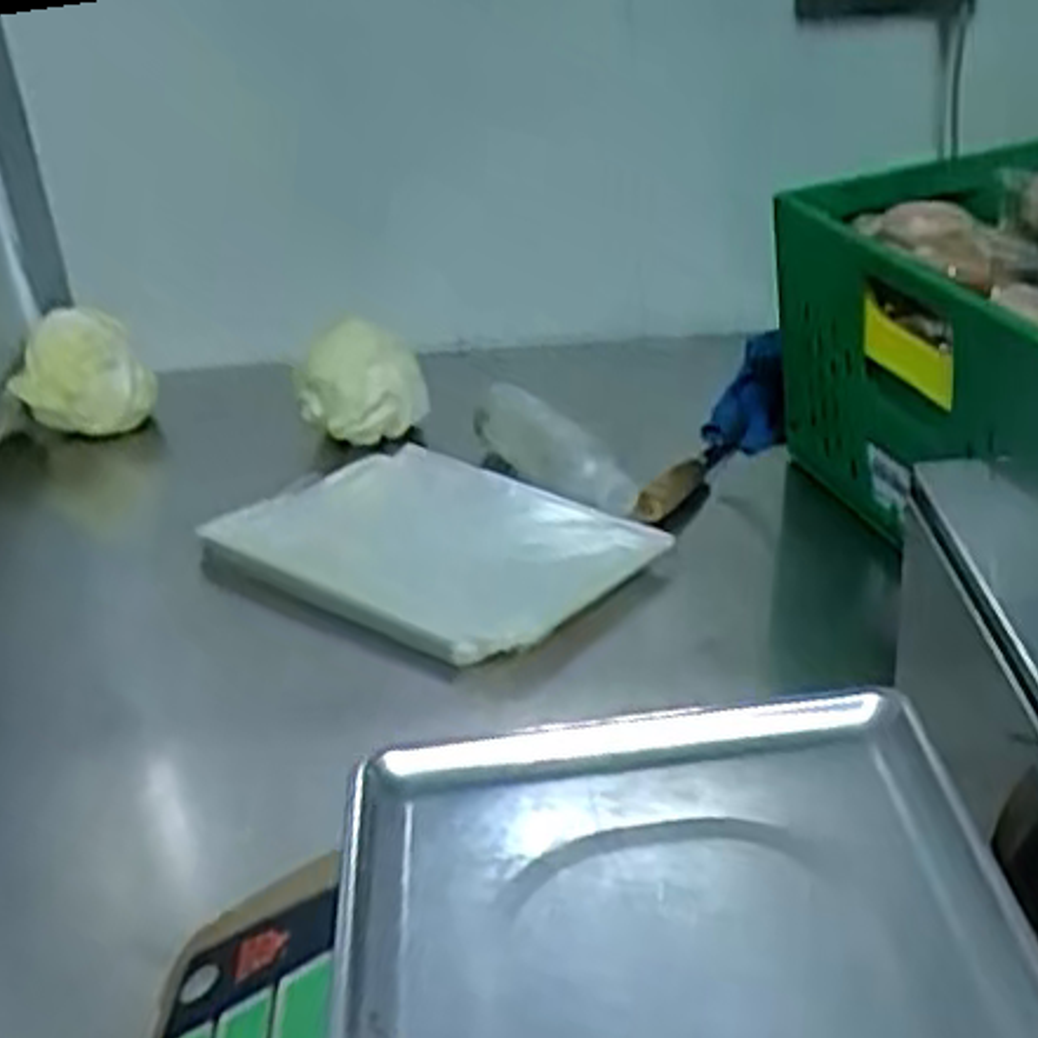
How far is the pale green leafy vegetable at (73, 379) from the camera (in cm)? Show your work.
Edges: (8, 382), (156, 382)
True size ≈ 10.9 cm
Apparent size = 156 - 8 = 148 px
Focal length ≈ 1350 px
Distance = focal length · true size / apparent size = 1350 · 10.9 / 148 = 99.4 cm
